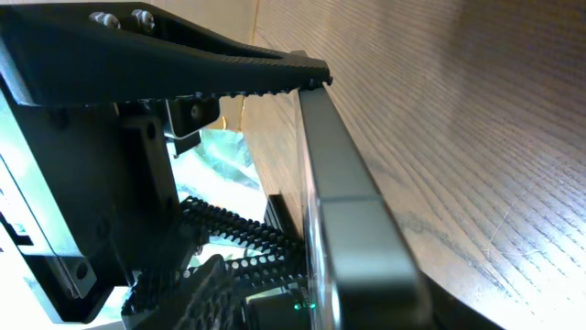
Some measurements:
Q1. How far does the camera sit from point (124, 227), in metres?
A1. Point (124, 227) sits about 0.118 m away.

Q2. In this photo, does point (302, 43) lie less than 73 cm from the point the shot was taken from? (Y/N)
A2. Y.

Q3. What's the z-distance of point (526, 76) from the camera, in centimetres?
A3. Close to 15.6 cm.

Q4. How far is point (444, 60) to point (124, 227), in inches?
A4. That's roughly 8.5 in.

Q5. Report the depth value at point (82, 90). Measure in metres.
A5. Point (82, 90) sits about 0.067 m away.

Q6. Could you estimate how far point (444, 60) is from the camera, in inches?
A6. It's roughly 8.0 in from the lens.

